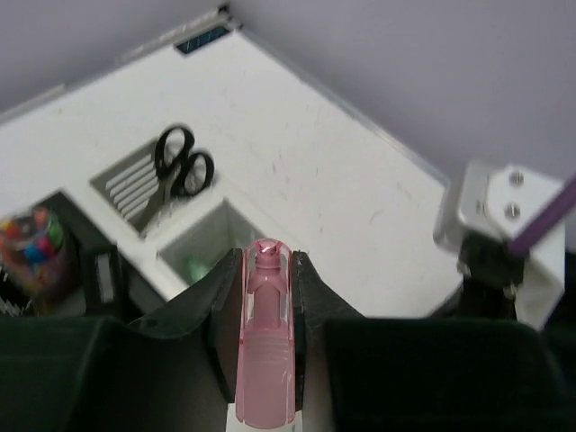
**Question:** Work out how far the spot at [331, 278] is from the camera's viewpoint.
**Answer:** 425 mm

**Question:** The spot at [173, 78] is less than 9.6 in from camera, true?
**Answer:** no

